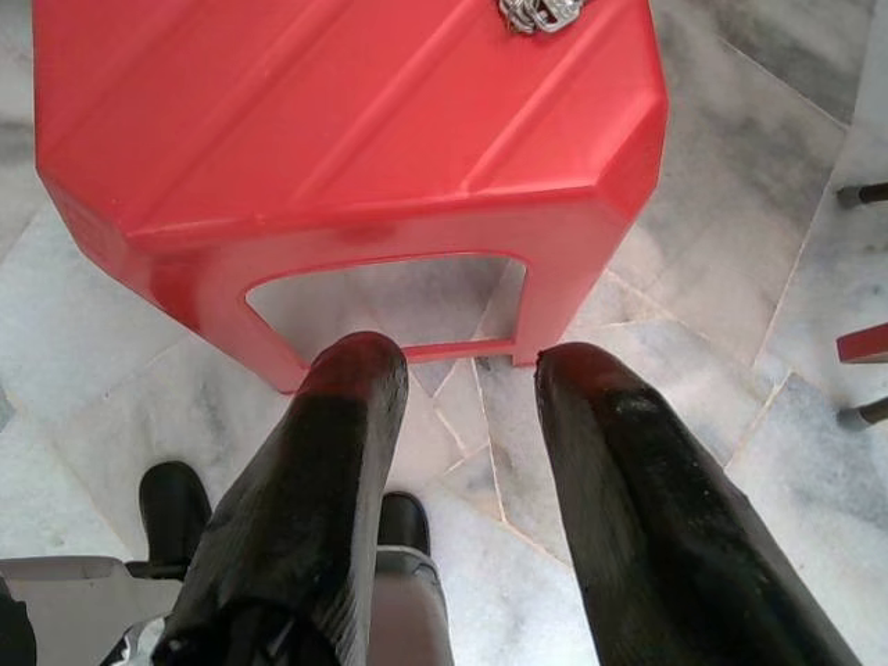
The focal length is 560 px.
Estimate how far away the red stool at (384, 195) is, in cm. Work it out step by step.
True size ≈ 27.1 cm
Opposite edges: (52, 195), (648, 195)
Size in pixels = 648 − 52 = 596 px
Distance = focal length × true size ÷ size in pixels = 560 × 27.1 ÷ 596 = 25.5 cm
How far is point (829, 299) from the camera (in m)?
0.680
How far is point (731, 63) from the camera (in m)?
0.731
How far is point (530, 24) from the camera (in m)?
0.234
